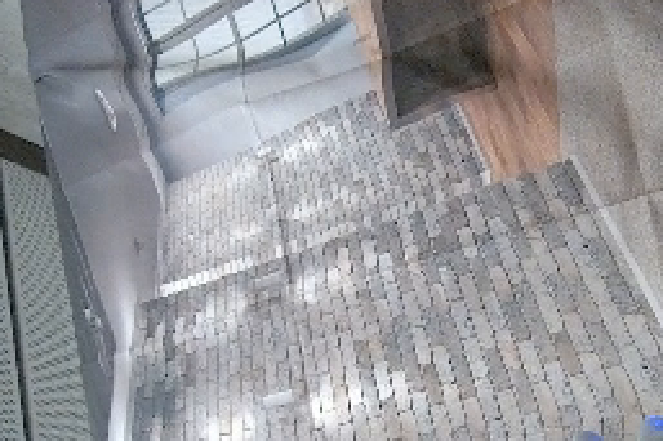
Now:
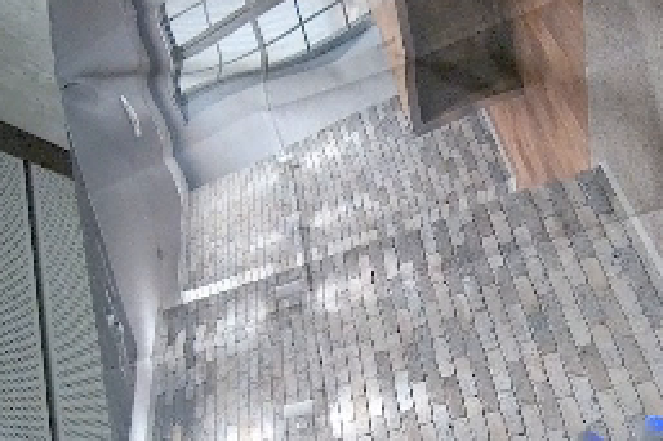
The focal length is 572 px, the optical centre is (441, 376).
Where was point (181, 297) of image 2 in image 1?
[161, 290]
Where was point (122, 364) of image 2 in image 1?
[101, 358]
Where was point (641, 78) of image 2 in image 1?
[608, 75]
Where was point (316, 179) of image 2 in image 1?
[294, 171]
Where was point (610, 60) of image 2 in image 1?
[578, 57]
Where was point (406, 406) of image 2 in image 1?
[385, 393]
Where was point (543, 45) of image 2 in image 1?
[514, 42]
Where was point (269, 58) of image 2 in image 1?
[246, 52]
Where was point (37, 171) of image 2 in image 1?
[7, 166]
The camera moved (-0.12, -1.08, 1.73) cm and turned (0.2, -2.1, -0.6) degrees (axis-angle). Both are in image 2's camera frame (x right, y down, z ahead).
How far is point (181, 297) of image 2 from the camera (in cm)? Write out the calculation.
Same point in image 1: (161, 290)
Lens distortion: small, but non-square pixels can throw off triangulation
Estimated depth ≈ 73.8 cm
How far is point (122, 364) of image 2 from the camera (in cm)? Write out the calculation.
Same point in image 1: (101, 358)
Lens distortion: small
With the camera's turn undone = (101, 358) rotated by (-0.2, 2.1, 0.6) degrees = (129, 357)
Shift in x = 129 − 122 = 7 px, too small to triangulate
Estimated depth ≈ 77.1 cm
